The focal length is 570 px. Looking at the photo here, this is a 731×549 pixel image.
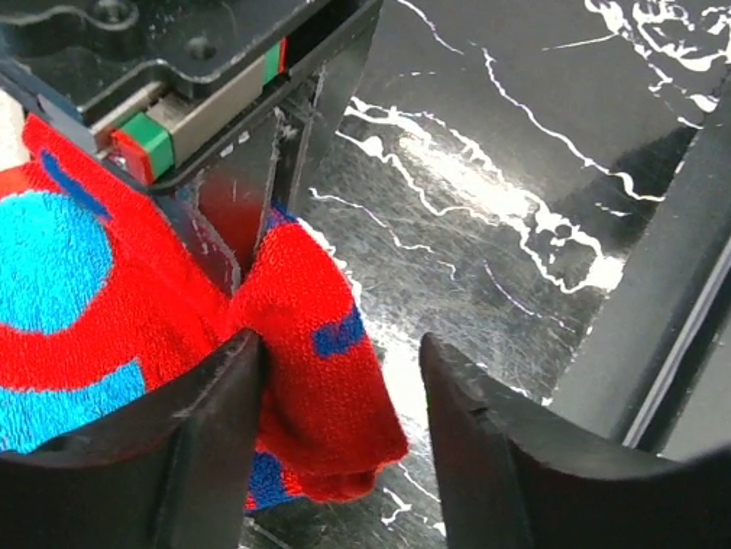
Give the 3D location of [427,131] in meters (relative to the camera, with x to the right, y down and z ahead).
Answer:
(0.023, -0.052, 0.207)

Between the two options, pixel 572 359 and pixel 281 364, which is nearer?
pixel 281 364

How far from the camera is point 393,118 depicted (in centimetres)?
20.5

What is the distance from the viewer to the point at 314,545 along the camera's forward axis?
7.12 inches

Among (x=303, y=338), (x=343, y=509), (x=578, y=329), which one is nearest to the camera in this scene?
(x=303, y=338)

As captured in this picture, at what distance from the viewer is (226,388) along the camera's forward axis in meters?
0.100

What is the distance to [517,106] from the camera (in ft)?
0.700

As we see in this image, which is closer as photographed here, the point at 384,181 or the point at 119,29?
the point at 119,29

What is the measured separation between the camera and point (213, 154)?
0.085m

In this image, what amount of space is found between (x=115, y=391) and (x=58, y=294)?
0.035 m

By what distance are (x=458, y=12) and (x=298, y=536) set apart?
0.196 metres

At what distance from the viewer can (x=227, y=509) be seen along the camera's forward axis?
4.07 inches

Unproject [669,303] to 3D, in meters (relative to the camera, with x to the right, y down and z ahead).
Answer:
(0.116, 0.011, 0.217)

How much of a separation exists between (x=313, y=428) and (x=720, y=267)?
18.4cm

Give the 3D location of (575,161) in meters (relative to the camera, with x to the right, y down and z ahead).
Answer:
(0.079, -0.042, 0.214)

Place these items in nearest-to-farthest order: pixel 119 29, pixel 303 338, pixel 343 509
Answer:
1. pixel 119 29
2. pixel 303 338
3. pixel 343 509

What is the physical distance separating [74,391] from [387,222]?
4.50 inches

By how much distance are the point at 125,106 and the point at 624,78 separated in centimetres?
20.8

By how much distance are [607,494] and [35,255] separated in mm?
177

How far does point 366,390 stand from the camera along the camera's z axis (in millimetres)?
133

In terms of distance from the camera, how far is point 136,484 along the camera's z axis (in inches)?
2.54

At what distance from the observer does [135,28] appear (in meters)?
0.067

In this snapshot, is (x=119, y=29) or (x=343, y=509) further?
(x=343, y=509)
